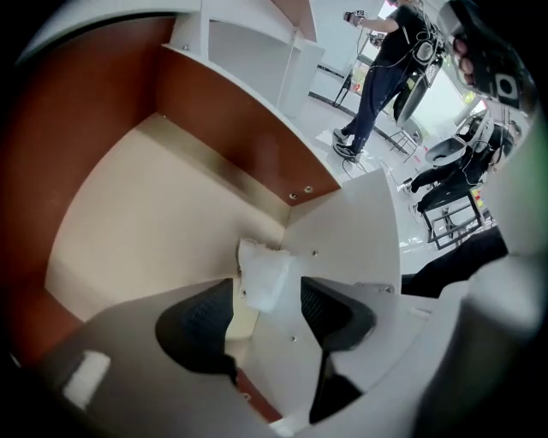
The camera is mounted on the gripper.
1. Tell me the distance from the viewpoint to the surface at column 375, row 139. Round it.
66 inches
2. Tell me the distance from the viewpoint to the surface at column 318, row 172. Round it.
6 inches
3. Tell me the distance from the viewpoint to the surface at column 277, row 234. Round it.
8 inches
